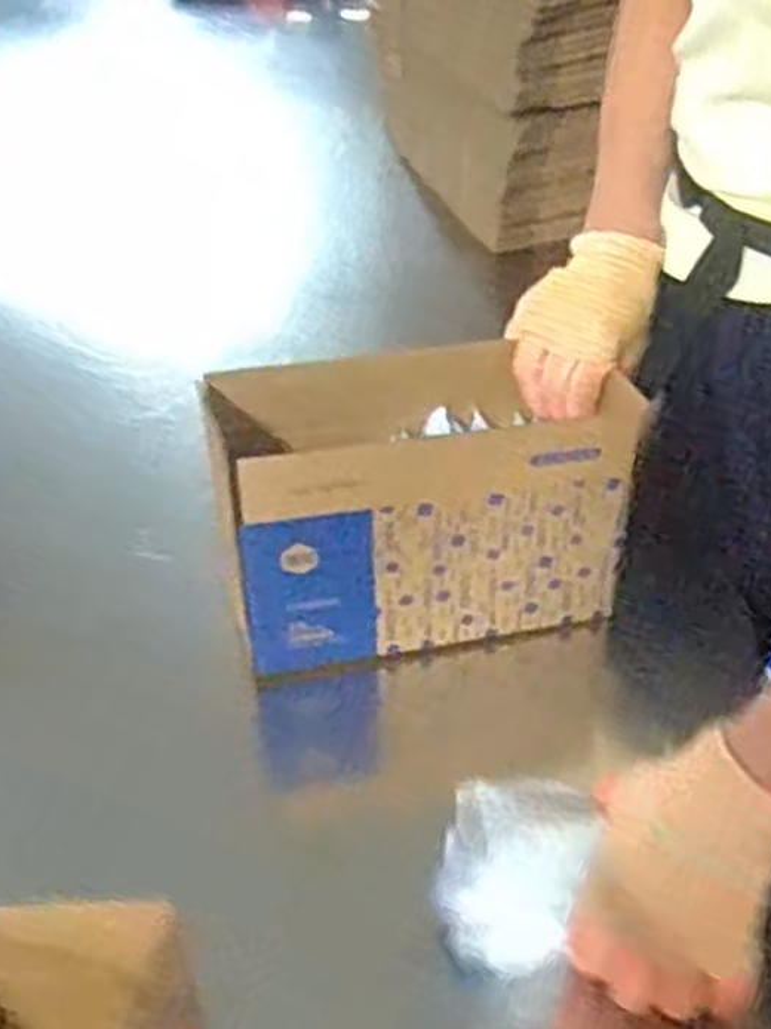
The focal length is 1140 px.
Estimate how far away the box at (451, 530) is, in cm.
73.9
